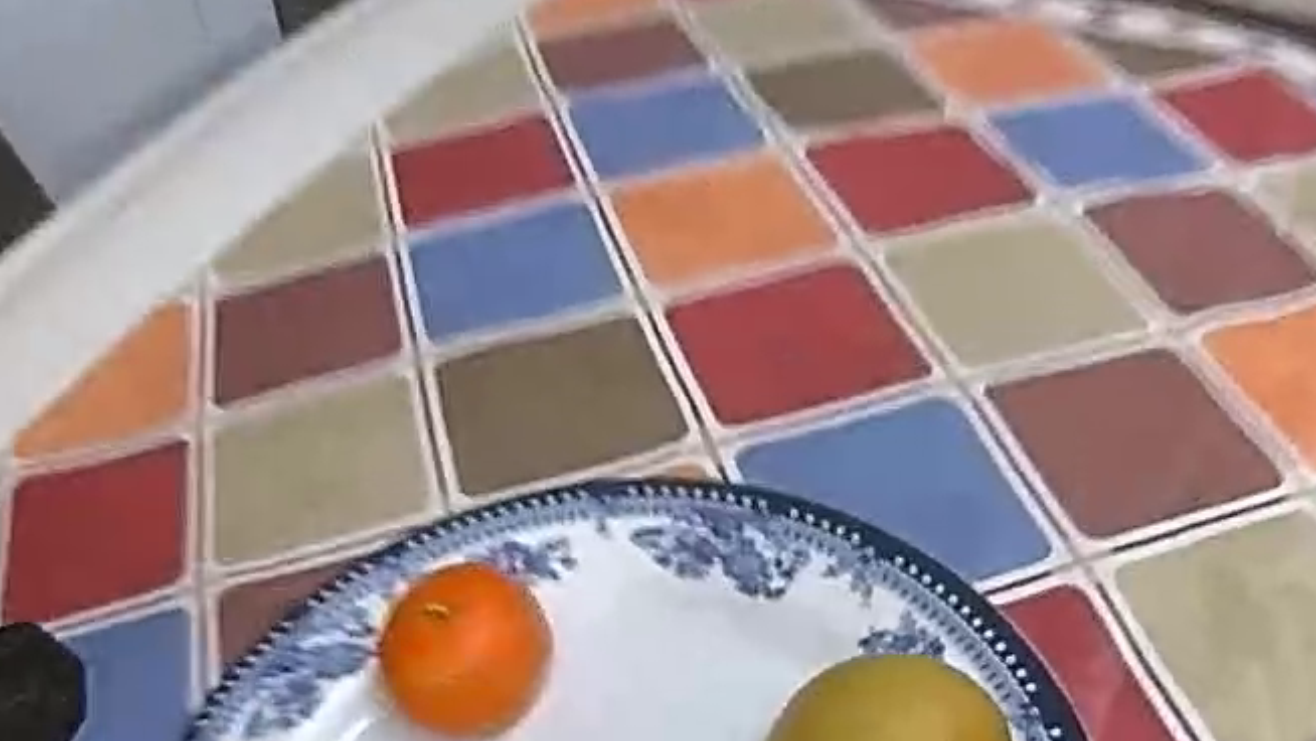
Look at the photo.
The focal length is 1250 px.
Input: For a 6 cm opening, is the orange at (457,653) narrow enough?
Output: yes
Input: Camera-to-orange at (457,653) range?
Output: approx. 27 cm
